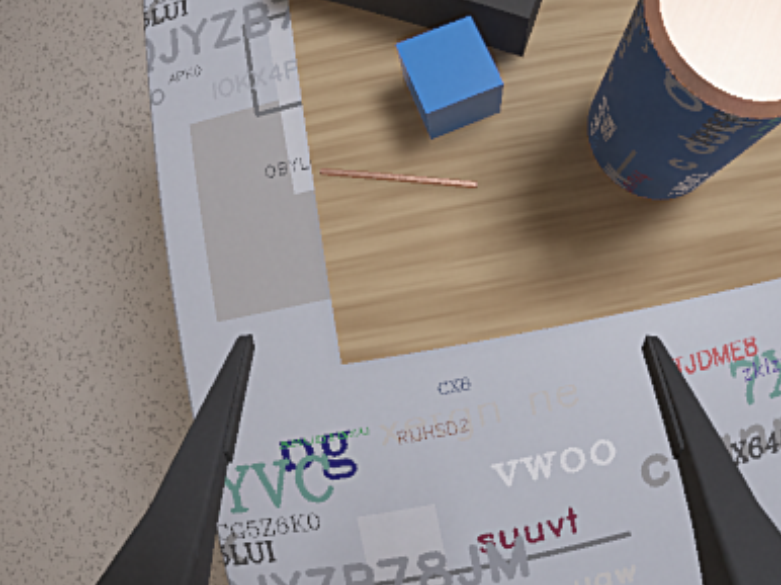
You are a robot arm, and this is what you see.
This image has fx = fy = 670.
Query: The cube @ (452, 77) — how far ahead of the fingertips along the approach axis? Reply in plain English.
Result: The approach depth from the fingertips to the cube @ (452, 77) is about 17.1 cm.
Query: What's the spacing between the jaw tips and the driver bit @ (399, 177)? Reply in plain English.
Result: The gap from the gripper tips to the driver bit @ (399, 177) is around 18.4 cm.
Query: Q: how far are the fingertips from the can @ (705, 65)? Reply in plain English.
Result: The gap from the gripper tips to the can @ (705, 65) is around 11.9 cm.
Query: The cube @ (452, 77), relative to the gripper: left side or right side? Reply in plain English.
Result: Relative to my fingers, the cube @ (452, 77) is on my right.
